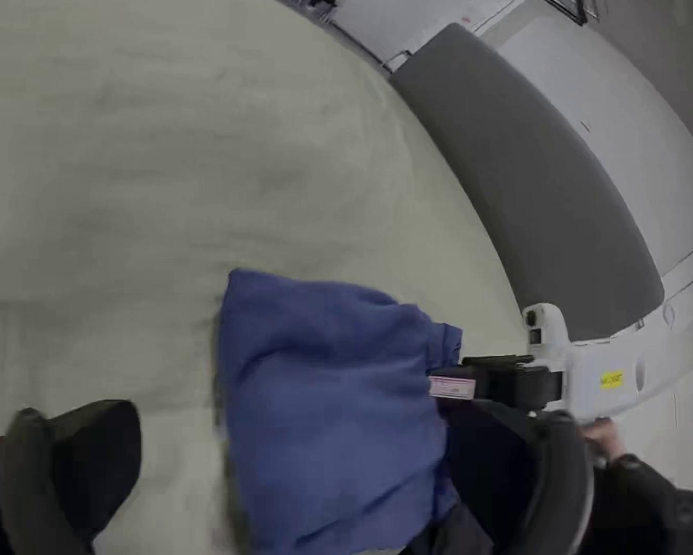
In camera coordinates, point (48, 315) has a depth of 8.9 cm.
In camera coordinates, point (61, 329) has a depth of 9.2 cm.
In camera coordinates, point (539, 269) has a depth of 87.7 cm.
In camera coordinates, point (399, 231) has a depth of 40.8 cm.
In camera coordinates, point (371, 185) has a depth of 41.3 cm.
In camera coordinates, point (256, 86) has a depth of 32.2 cm.
